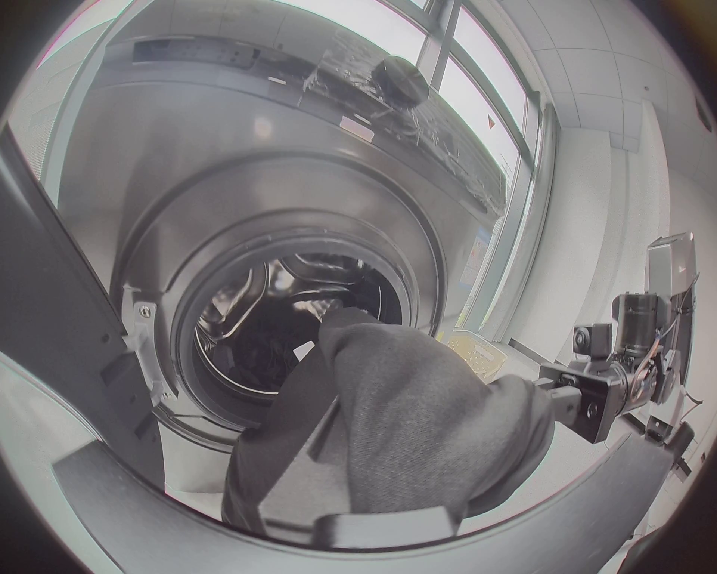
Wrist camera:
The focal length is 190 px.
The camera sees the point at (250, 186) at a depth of 131mm.
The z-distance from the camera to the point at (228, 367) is 356mm.
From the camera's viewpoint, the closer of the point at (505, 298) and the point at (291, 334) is the point at (291, 334).
